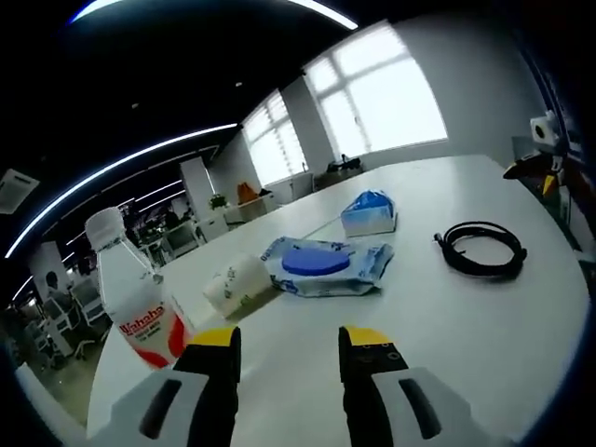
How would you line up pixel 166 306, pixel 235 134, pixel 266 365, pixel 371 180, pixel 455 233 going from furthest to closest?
1. pixel 235 134
2. pixel 371 180
3. pixel 455 233
4. pixel 266 365
5. pixel 166 306

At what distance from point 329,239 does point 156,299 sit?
352mm

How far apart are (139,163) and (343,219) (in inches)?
213.10

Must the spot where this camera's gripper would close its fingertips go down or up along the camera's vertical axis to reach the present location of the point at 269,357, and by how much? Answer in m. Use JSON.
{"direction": "down", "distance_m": 0.067}

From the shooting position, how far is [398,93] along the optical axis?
1832 millimetres

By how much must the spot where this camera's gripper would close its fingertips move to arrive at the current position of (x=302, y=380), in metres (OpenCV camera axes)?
(0.008, 0.067, 0.007)

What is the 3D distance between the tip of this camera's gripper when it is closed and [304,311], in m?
0.10

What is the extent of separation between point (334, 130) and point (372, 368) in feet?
11.70

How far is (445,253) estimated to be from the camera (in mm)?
195

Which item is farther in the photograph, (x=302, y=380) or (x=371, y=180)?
(x=371, y=180)

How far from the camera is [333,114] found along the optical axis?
112.93 inches

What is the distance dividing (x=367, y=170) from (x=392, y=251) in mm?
2882

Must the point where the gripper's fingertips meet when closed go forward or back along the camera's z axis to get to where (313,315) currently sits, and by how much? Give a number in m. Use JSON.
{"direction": "forward", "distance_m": 0.084}

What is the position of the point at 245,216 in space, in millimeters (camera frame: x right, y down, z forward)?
(-988, -396, 3825)

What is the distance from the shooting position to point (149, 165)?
4016 mm

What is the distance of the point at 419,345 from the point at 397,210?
373 millimetres

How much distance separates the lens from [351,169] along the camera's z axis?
265.8cm

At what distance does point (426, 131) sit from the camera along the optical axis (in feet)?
5.92

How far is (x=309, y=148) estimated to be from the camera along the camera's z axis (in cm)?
357.9

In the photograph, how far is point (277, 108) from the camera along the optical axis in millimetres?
3739

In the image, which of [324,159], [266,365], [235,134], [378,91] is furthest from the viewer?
[235,134]

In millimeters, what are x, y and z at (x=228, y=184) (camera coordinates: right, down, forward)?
(-2080, -1613, 5789)

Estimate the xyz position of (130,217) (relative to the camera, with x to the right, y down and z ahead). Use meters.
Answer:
(-3.271, -0.380, 2.908)

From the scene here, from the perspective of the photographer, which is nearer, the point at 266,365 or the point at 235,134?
the point at 266,365

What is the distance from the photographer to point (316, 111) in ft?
10.05

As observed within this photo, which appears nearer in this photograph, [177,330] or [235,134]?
[177,330]

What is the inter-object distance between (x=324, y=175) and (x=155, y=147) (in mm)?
3588
